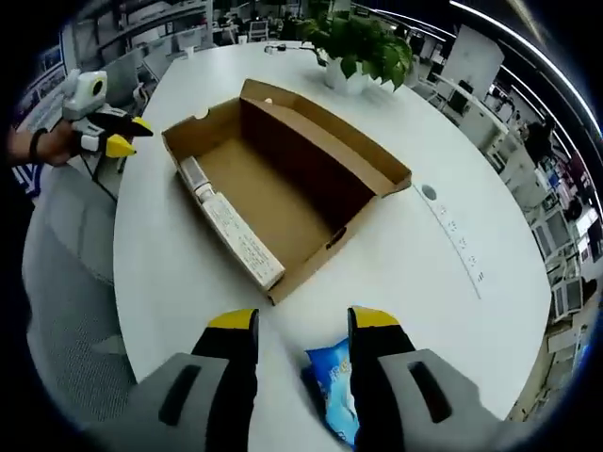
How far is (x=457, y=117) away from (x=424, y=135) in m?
3.765

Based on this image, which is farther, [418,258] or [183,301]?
[418,258]

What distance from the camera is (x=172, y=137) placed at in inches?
9.74

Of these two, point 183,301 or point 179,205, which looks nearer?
point 183,301

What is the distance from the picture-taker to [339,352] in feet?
0.505

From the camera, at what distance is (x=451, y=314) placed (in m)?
0.228

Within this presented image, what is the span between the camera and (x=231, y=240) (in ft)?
0.613

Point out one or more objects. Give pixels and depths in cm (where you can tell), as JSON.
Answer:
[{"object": "box", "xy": [282, 187], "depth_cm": 30.4}, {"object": "packet", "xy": [334, 395]}]

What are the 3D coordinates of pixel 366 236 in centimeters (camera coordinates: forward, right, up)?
(28.1, 9.3, -2.1)

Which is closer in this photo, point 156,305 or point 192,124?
point 156,305

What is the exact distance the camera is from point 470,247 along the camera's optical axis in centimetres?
29.6

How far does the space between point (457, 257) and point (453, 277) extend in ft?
0.146

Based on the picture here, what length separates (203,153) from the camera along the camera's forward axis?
0.318 m

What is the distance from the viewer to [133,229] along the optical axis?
0.782 ft

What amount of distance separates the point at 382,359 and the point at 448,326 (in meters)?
0.279

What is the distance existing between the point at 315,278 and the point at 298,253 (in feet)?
0.126

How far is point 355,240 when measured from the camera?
0.276m

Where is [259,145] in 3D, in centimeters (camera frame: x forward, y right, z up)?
(33.5, -7.7, 14.0)
